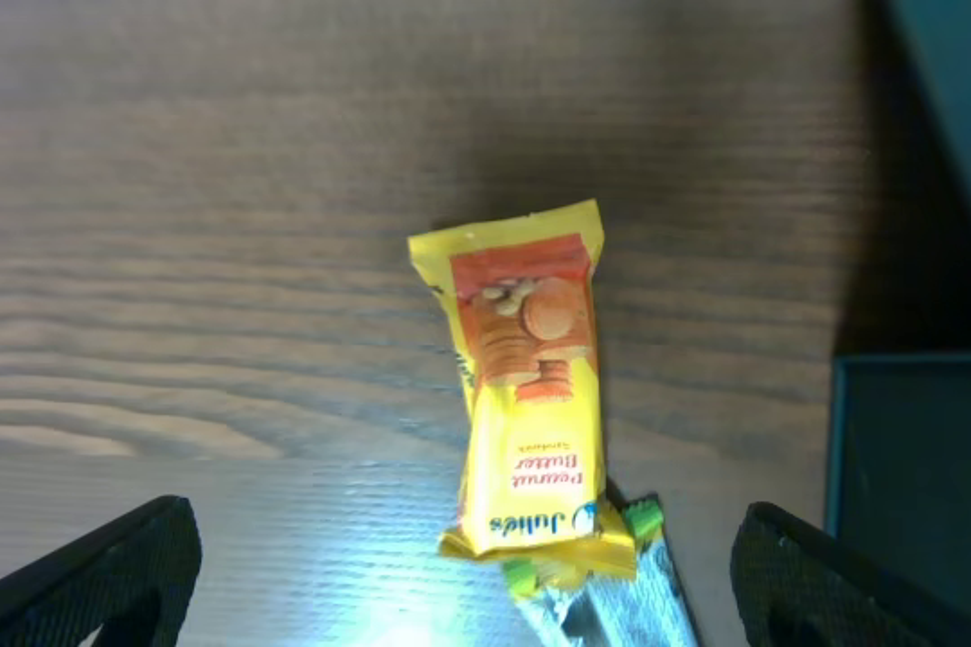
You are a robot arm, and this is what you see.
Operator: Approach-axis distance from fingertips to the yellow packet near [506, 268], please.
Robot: Roughly 4.3 inches.
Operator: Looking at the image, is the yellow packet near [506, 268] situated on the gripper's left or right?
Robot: Right.
